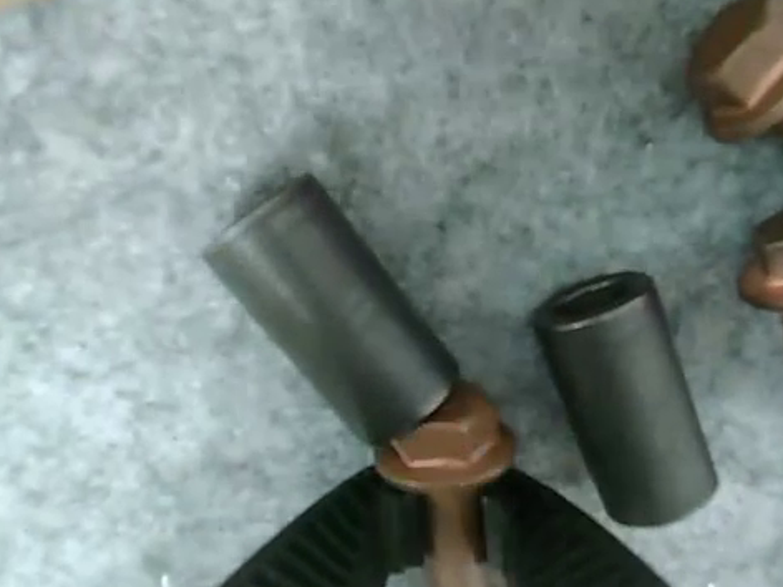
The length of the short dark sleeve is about 37 mm.
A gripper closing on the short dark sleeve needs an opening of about 18 mm.
